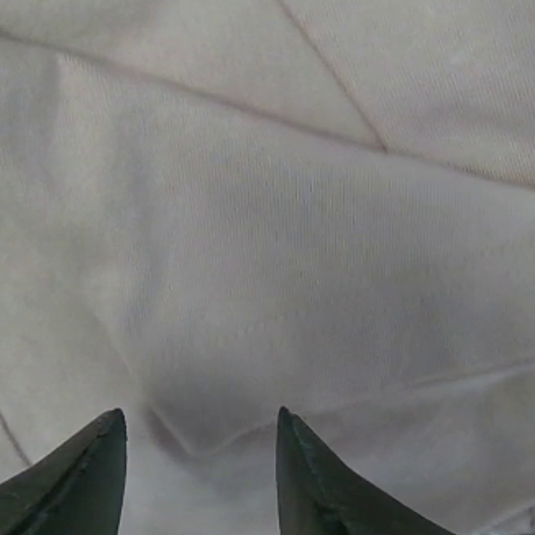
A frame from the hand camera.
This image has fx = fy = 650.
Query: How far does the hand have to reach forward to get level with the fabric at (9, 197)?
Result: around 1.3 inches
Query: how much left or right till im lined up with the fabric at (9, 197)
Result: left 1.6 inches
